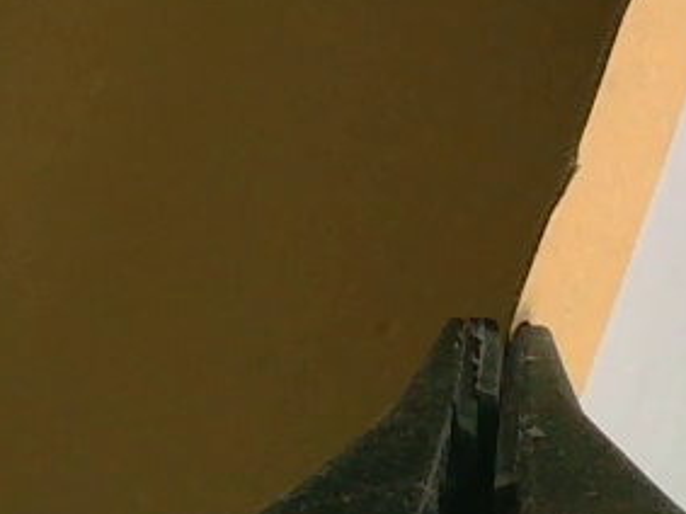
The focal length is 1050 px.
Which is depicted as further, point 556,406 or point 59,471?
point 59,471

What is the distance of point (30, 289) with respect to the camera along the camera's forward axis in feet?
0.804

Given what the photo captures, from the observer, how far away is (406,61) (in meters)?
0.224

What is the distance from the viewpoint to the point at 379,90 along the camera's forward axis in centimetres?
22.4

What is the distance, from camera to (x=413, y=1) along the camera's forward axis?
22.5 centimetres

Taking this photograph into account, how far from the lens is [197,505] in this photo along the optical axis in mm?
224

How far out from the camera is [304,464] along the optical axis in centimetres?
21.7

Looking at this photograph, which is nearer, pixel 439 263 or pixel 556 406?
pixel 556 406

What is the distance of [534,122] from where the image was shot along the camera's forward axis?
21.2 cm

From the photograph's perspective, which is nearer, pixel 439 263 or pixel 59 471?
pixel 439 263

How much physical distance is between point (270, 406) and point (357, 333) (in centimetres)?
2.3

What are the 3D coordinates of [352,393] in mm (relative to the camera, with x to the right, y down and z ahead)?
(3, 27, 215)

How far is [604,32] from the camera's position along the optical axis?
21.1cm

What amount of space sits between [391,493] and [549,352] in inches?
1.71

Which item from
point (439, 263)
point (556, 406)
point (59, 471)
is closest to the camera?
point (556, 406)

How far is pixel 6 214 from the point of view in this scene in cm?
25.1

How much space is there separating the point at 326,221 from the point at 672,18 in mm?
84

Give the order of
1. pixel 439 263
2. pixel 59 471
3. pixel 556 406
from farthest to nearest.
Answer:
pixel 59 471 > pixel 439 263 > pixel 556 406

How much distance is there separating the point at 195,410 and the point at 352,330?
37mm

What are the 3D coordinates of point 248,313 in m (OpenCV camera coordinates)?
(-0.018, 0.012, 0.225)

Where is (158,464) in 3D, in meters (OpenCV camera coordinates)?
(-0.036, 0.042, 0.228)

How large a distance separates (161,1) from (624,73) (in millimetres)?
125
